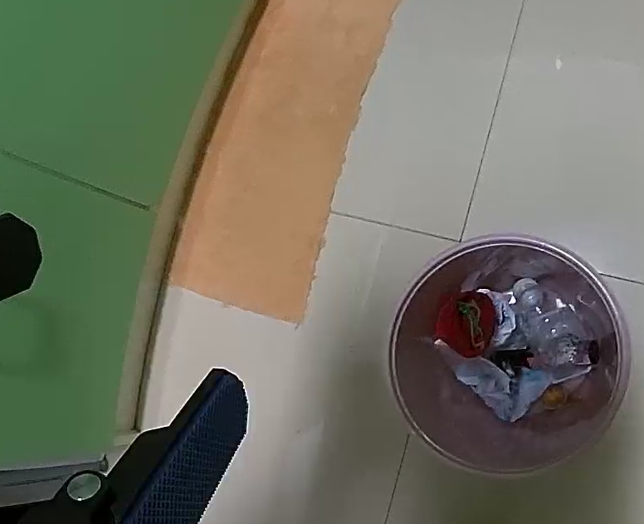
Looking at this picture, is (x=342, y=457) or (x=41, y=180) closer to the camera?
(x=41, y=180)

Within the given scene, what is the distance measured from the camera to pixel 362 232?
702 millimetres

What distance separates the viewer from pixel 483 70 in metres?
0.652

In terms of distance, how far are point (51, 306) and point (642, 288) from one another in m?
0.779

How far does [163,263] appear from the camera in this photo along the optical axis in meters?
0.846

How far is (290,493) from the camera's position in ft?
2.312

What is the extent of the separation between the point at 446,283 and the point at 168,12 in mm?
577

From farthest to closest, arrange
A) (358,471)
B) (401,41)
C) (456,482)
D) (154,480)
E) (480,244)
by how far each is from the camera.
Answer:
(401,41), (358,471), (456,482), (480,244), (154,480)

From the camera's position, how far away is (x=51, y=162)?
59.9 centimetres

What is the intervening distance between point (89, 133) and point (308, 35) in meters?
0.399

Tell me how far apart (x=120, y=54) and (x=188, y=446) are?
69.0 centimetres

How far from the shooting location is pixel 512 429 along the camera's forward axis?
1.673 feet

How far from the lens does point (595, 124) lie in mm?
569

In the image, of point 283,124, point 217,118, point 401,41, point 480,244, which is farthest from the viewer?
point 217,118

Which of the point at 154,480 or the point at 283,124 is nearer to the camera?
the point at 154,480

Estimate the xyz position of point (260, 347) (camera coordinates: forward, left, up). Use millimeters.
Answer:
(757, 96, -127)

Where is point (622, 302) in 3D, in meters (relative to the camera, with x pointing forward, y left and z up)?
(0.527, -0.352, -0.053)

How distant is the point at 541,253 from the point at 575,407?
8.14 inches

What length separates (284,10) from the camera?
0.844 meters

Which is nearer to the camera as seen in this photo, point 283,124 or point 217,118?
point 283,124

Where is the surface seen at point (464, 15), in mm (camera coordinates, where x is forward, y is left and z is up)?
(680, -198, 372)

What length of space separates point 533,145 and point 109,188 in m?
0.600

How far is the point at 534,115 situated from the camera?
61.0 cm
